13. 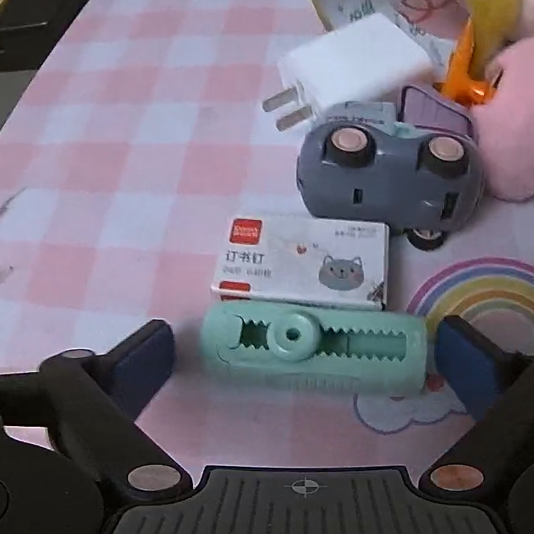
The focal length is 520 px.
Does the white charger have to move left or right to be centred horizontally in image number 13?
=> left
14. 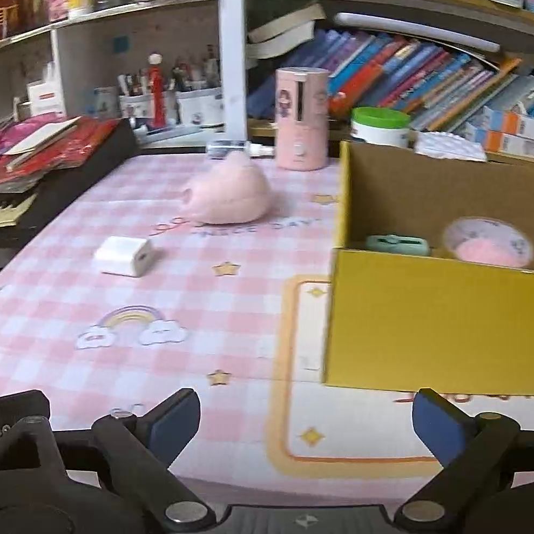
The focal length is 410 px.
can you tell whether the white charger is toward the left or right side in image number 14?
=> left
